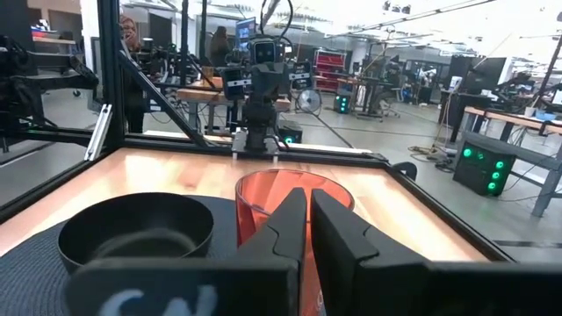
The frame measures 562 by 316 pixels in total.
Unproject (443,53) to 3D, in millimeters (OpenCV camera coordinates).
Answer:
(2809, -1759, 4848)

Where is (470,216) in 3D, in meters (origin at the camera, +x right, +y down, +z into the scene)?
(1.570, 0.504, 2.321)

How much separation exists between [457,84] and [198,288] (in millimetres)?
4335

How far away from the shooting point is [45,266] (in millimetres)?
318

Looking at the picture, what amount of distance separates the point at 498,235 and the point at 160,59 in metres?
2.840

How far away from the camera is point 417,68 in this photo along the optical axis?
4.993 m

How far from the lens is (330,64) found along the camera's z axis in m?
5.078

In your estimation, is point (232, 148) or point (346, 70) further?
point (346, 70)

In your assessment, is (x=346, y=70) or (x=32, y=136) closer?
(x=32, y=136)

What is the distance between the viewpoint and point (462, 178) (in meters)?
3.017

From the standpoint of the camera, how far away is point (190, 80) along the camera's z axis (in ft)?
7.328

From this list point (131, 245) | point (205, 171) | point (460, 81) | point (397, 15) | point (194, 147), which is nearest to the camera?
point (131, 245)

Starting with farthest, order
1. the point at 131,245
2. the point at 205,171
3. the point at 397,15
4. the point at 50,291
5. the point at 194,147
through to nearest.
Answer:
the point at 397,15
the point at 194,147
the point at 205,171
the point at 131,245
the point at 50,291

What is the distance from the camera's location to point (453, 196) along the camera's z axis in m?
2.695

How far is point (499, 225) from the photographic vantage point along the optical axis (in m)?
2.247

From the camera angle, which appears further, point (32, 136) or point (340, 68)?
point (340, 68)

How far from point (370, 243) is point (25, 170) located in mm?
3108

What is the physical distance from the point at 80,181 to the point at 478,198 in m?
3.147

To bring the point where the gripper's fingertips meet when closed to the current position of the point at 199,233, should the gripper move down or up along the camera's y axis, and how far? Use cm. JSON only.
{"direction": "down", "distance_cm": 8.4}

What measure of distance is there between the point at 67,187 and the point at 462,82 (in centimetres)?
408.2

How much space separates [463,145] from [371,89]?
2364 mm

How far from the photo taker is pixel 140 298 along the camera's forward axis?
0.116 feet

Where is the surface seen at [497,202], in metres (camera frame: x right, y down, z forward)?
(2.048, 0.443, 2.645)

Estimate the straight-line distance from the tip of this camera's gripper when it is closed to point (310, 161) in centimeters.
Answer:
69.2

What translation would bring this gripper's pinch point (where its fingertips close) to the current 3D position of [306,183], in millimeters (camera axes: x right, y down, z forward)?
(12, 5, 131)

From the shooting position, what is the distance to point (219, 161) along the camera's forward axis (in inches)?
28.87

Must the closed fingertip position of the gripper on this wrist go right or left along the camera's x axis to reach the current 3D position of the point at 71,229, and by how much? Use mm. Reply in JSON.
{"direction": "left", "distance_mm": 239}
